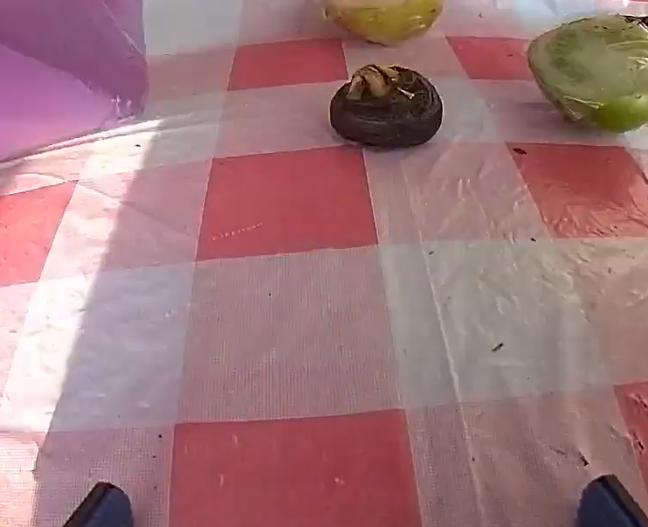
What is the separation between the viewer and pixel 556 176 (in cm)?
18.5

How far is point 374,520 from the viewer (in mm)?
105

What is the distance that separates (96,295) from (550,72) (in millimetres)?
191

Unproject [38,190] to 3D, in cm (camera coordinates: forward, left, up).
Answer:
(20.0, 11.8, 3.4)

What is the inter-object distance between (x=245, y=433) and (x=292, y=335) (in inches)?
1.19

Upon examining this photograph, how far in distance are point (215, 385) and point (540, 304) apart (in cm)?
9.1

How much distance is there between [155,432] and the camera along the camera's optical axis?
0.123 m

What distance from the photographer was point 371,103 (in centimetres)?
18.8

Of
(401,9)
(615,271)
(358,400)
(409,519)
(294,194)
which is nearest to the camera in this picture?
(409,519)

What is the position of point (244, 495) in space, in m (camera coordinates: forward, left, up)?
(0.111, 0.018, -0.051)

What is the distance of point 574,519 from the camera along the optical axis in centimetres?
10.0

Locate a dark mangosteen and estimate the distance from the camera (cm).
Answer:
[385,106], 18.7 cm

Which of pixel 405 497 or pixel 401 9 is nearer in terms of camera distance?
pixel 405 497

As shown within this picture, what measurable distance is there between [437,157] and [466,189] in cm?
2.0

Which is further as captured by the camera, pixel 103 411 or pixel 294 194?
pixel 294 194

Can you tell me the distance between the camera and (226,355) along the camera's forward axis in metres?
0.138

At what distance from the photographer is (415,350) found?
135 millimetres

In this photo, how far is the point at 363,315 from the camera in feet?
0.473
